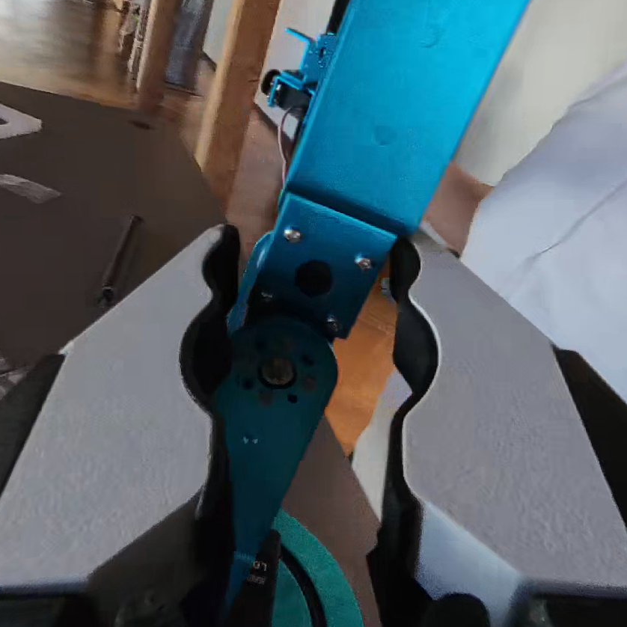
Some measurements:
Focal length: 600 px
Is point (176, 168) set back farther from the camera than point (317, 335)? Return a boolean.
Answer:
true
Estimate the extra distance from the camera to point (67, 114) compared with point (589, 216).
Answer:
approximately 0.477 meters
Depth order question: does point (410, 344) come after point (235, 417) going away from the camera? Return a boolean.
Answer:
false
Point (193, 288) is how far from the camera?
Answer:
approximately 0.109 meters
